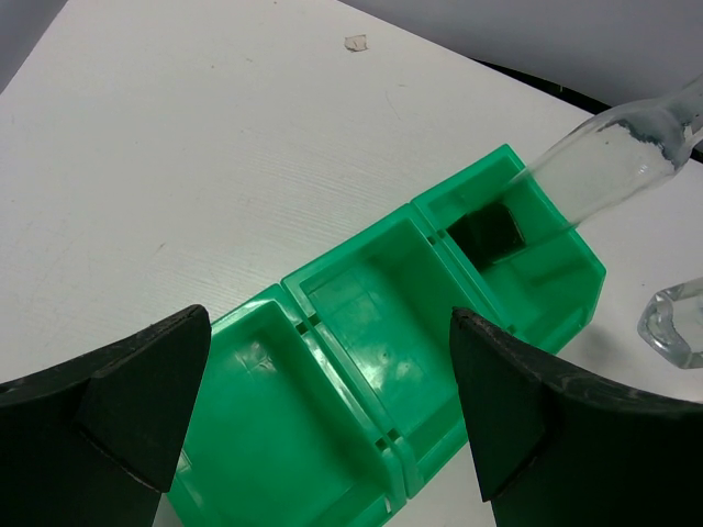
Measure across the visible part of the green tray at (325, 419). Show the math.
True size ≈ 17.6 cm
Edges: (309, 263), (440, 467)
Apparent size = √((440 - 309)² + (467 - 263)²) = 242 px
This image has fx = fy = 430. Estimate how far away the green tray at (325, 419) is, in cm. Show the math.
Depth = focal length × true size / apparent size = 430 × 17.6 / 242 = 31.3 cm
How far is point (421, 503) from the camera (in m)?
0.339
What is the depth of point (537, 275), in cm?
41.1
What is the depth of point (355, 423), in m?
0.272
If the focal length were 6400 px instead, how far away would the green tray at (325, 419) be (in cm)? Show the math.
Depth = focal length × true size / apparent size = 6400 × 17.6 / 242 = 465.5 cm
